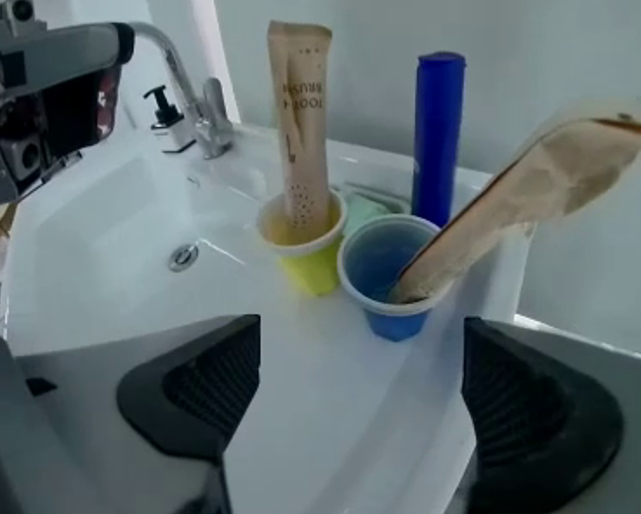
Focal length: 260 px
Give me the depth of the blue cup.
Approx. 0.204 m
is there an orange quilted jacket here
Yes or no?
No
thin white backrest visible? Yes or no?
No
